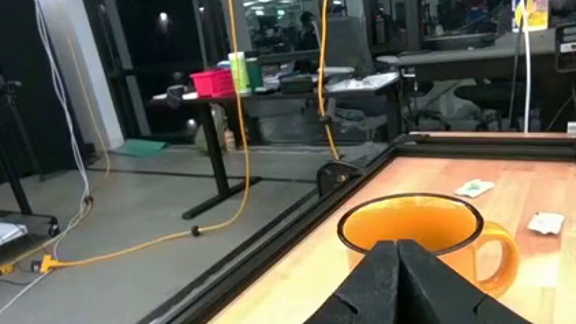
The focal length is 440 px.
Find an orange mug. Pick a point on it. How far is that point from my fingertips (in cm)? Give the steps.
Where the fingertips would meet: at (394, 263), depth ≈ 11.0 cm
Orange mug: at (436, 220), depth ≈ 38.5 cm
Ahead = object depth − fingertip depth = 38.5 − 11.0 = 27.5 cm
Right of the fingertips ≈ 6.2 cm
Down from the fingertips ≈ 1.1 cm
Straight-line distance = √(ahead² + right² + down²) = √(27.5² + 6.2² + 1.1²) = 28.2 cm
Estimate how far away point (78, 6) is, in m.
4.48
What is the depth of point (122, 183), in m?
3.95
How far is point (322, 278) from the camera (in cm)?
46.7
